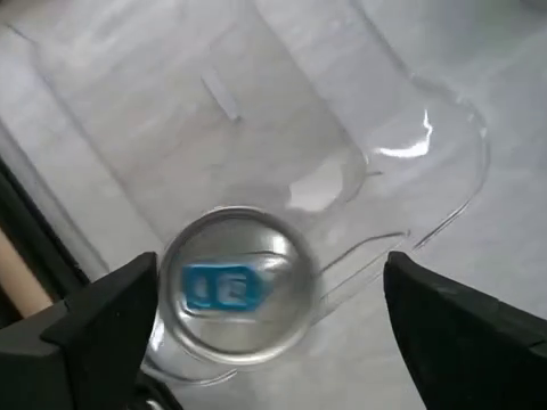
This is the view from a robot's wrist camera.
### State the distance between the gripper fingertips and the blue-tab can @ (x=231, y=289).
The fingertips are 14.2 centimetres from the blue-tab can @ (x=231, y=289).

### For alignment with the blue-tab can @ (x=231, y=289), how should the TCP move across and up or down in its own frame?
To line the gripper up with the blue-tab can @ (x=231, y=289) in its own frame, it should move 1.6 centimetres left and 8.0 centimetres down.

